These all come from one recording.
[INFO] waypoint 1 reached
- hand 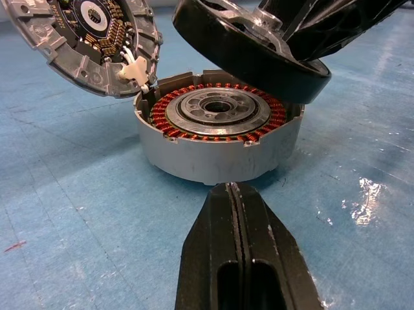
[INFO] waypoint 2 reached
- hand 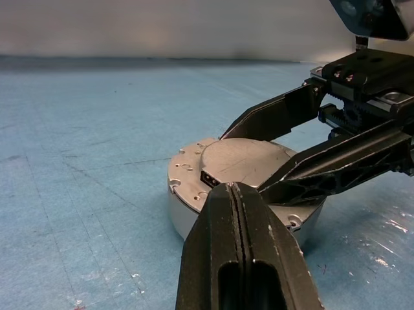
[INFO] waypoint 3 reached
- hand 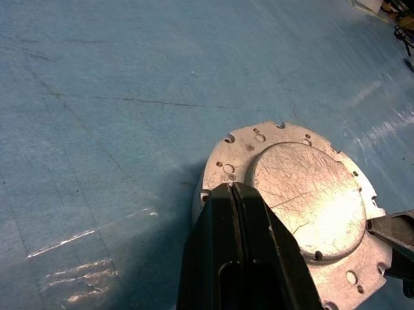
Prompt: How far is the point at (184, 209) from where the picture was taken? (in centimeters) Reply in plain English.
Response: The point at (184, 209) sits 13.8 centimeters from the camera.

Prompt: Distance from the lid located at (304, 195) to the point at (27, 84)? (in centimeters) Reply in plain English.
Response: Between the point at (27, 84) and the lid located at (304, 195), the distance is 14.5 centimeters.

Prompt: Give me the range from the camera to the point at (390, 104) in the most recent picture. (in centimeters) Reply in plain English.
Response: The point at (390, 104) in the most recent picture sits 43.7 centimeters from the camera.

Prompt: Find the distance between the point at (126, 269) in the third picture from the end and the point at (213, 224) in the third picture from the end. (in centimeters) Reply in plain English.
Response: Going straight from the point at (126, 269) in the third picture from the end to the point at (213, 224) in the third picture from the end covers 5.6 centimeters.

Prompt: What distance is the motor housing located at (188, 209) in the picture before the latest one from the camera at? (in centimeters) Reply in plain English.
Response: The camera sees the motor housing located at (188, 209) in the picture before the latest one at a depth of 12.8 centimeters.

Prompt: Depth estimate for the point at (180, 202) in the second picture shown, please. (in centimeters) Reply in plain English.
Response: From the lens, the point at (180, 202) in the second picture shown is about 13.3 centimeters away.

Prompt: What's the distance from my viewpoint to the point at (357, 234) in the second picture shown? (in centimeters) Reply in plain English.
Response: Measured from the camera, the point at (357, 234) in the second picture shown is 18.3 centimeters away.

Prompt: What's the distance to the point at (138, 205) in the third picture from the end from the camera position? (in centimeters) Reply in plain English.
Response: The picture puts the point at (138, 205) in the third picture from the end at a depth of 13.1 centimeters.

